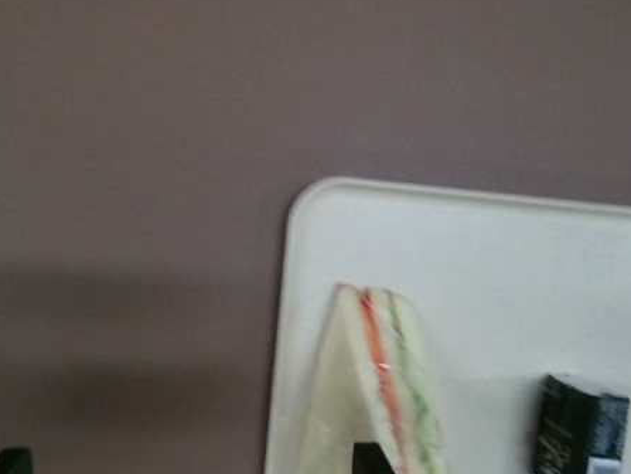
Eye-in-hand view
Point to a sandwich. Return JSON. Answer: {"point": [379, 398]}
What's the camera depth reading for the spot at pixel <406, 2>? In metres, please. Return JSON. Answer: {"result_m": 0.369}
Tell me the distance from the camera to the spot at pixel <309, 377>. In metres, please. Return JSON. Answer: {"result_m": 0.358}
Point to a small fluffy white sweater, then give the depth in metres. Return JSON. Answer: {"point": null, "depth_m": null}
Give the pixel coordinates of a dark box. Return JSON. Answer: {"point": [580, 440]}
